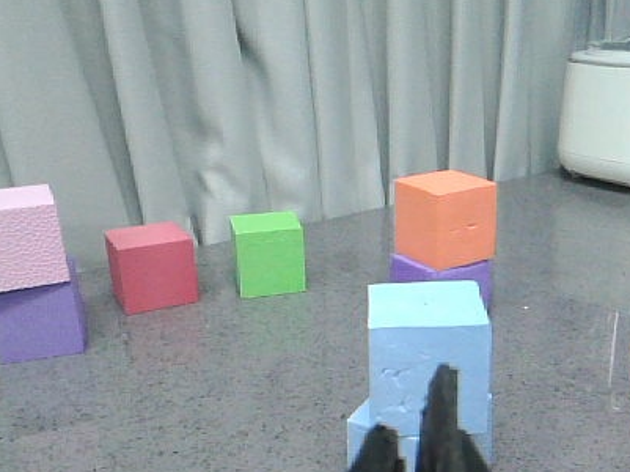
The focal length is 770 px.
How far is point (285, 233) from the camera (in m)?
0.696
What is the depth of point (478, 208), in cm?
60.4
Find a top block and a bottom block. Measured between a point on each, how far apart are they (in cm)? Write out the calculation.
Top block: pixel (10, 224), depth ≈ 54.4 cm
Bottom block: pixel (35, 323), depth ≈ 58.1 cm
Offset in the image plane ≈ 7.0 cm
Depth offset = 58.1 - 54.4 = 3.7 cm
Total distance = sqrt(offset in the image plane^2 + depth offset^2) = sqrt(7.0^2 + 3.7^2) = 7.9 cm
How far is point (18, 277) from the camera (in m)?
0.560
